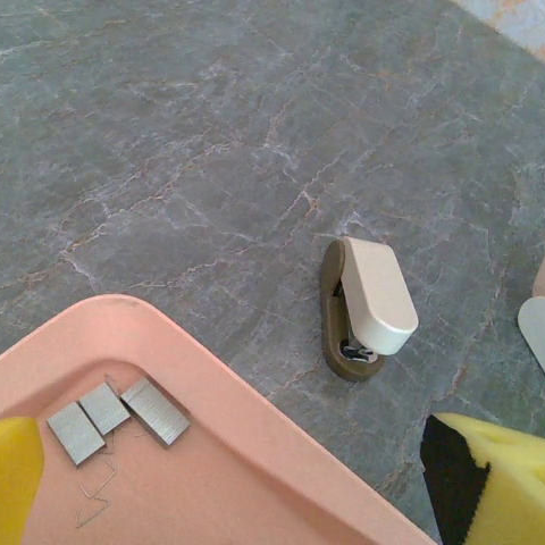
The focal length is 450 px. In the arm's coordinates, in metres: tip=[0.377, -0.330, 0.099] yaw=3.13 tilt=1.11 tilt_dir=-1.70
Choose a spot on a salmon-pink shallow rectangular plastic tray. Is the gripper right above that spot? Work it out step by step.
Salmon-pink shallow rectangular plastic tray: at (244, 477)
Where the gripper would land: (181, 507)
Error right in the picture ≈ 0.023 m
Error up in the picture ≈ 0.010 m
Picture right, in the arm's axes = (cos(yaw), sin(yaw)) = (cos(3.13), sin(3.13)) = (-1.000, 0.012)
Picture up, in the arm's axes = (-sin(yaw), cos(yaw)) = (-0.012, -1.000)
Move = error right * picture right + error up * picture up = 0.023 * (-1.000, 0.012) + 0.010 * (-0.012, -1.000) = (-0.023, -0.010) m
New position = tip + move = (0.377, -0.330) + (-0.023, -0.010) = (0.354, -0.340) m
Length of the move = sqrt((-0.023)^2 + (-0.010)^2) = 0.025 m
Lined up (within 0.02 m)? 0.025 >= 0.02, so no
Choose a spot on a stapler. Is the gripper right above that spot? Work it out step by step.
Stapler: at (368, 309)
Where the gripper would land: (181, 507)
Error right in the picture ≈ 0.064 m
Error up in the picture ≈ 0.066 m
Picture right, in the arm's axes = (cos(yaw), sin(yaw)) = (cos(3.13), sin(3.13)) = (-1.000, 0.012)
Picture up, in the arm's axes = (-sin(yaw), cos(yaw)) = (-0.012, -1.000)
Move = error right * picture right + error up * picture up = 0.064 * (-1.000, 0.012) + 0.066 * (-0.012, -1.000) = (-0.065, -0.065) m
New position = tip + move = (0.377, -0.330) + (-0.065, -0.065) = (0.312, -0.395) m
Length of the move = sqrt((-0.065)^2 + (-0.065)^2) = 0.092 m
Lined up (within 0.02 m)? 0.092 >= 0.02, so no
